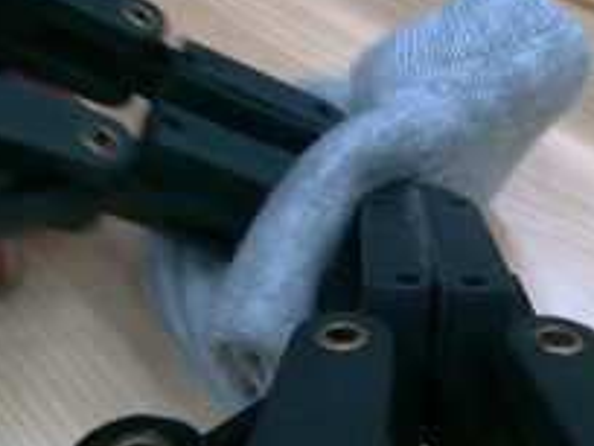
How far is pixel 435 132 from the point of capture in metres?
0.087

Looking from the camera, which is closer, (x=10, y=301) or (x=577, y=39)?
(x=577, y=39)

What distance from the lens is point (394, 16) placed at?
0.597 feet

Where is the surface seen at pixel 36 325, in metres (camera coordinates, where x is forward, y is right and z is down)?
(0.140, -0.055, 0.022)

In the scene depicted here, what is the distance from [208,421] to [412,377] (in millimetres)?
50

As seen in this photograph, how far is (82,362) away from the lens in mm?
134

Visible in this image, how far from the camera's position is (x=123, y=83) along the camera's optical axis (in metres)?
0.116

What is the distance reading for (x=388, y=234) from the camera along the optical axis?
8.2 cm

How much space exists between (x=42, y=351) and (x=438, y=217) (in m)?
0.093

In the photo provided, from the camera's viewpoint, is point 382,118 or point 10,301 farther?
point 10,301

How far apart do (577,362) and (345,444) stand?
0.027 meters

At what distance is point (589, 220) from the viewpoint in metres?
0.136

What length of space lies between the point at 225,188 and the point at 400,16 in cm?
11.1

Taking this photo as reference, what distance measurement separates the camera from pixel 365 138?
89 millimetres

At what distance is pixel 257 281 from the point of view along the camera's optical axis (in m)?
0.085

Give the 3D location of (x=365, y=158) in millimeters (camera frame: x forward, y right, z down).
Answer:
(89, 10, -9)

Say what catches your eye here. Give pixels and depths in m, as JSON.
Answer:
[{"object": "sock", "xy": [473, 56], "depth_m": 0.087}]

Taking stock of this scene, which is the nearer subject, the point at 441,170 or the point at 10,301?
the point at 441,170
